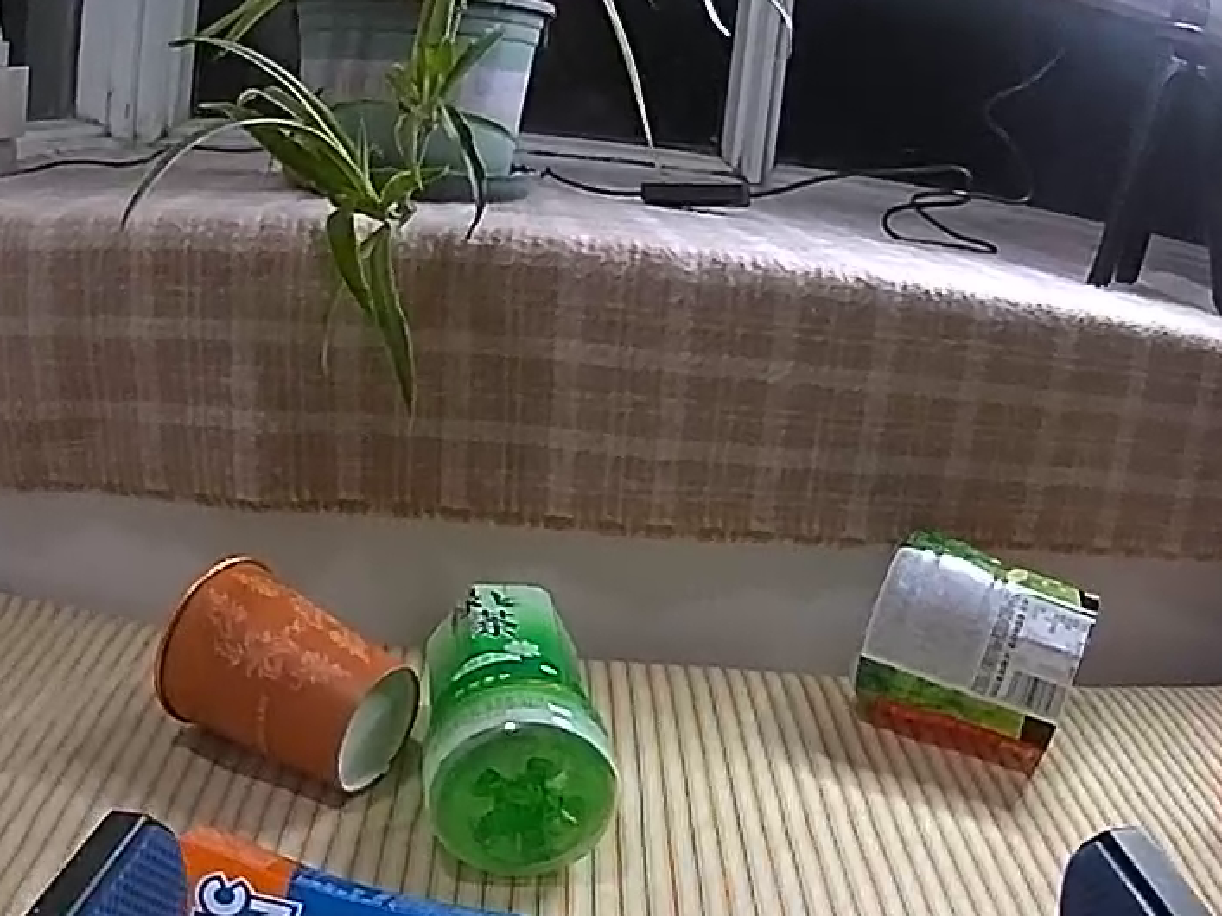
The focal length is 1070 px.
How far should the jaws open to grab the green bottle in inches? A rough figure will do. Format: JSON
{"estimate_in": 2}

